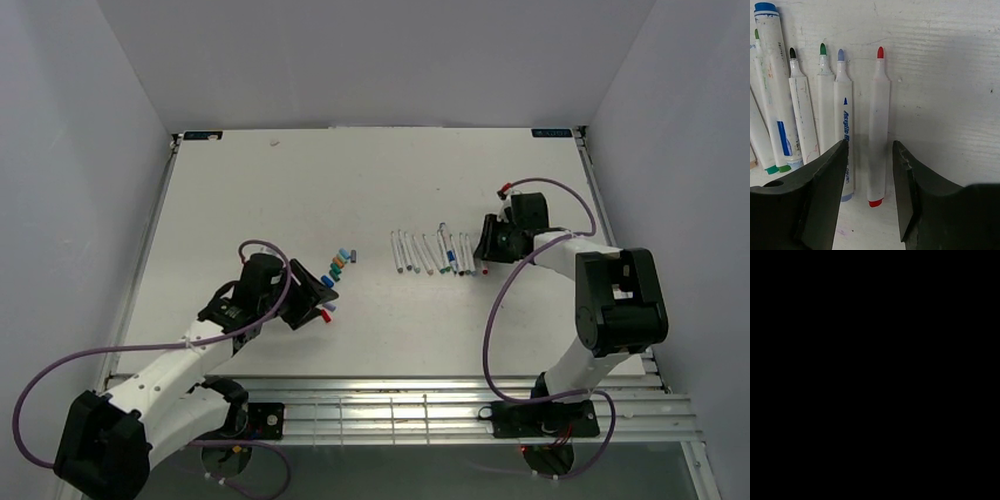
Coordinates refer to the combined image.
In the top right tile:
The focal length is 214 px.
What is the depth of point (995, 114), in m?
0.126
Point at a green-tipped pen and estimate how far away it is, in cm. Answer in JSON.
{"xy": [825, 109], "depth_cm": 14.9}
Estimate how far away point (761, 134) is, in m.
0.176
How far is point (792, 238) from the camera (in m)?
0.064
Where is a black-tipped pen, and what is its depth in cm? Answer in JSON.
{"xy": [801, 116], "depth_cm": 15.6}
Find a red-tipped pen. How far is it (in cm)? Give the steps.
Position in the image: (878, 114)
Edges: (874, 206), (882, 47)
Apparent span = sqrt((882 - 874)^2 + (206 - 47)^2) = 159 px
Actual span: about 11.6 cm
Distance = focal length * actual span / apparent span = 214 * 11.6 / 159 = 15.6 cm
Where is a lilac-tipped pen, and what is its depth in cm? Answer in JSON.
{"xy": [843, 125], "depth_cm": 15.1}
